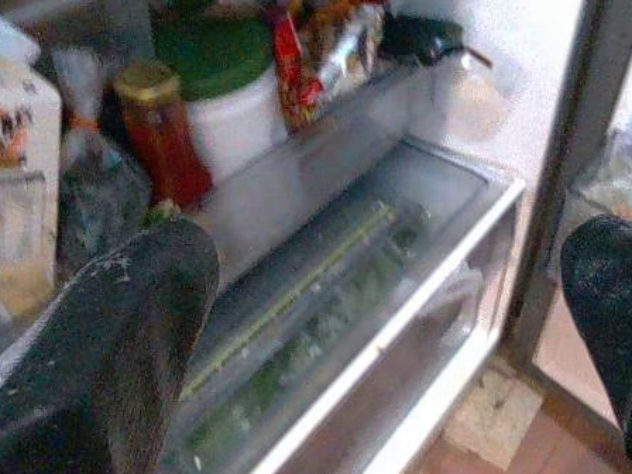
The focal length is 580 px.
The green lid doesn't move. Which direction in the frame, up or down, does the fridge drawer at (309, 333) have to travel to reach it?
(A) down (B) up
B

Quick check: is the green lid less than 0.093 m wide?
(A) Yes (B) No
A

Which lateral direction should the green lid be displaced in so that it is horizontally centred in the frame, the camera remaining stationary?
(A) right (B) left
A

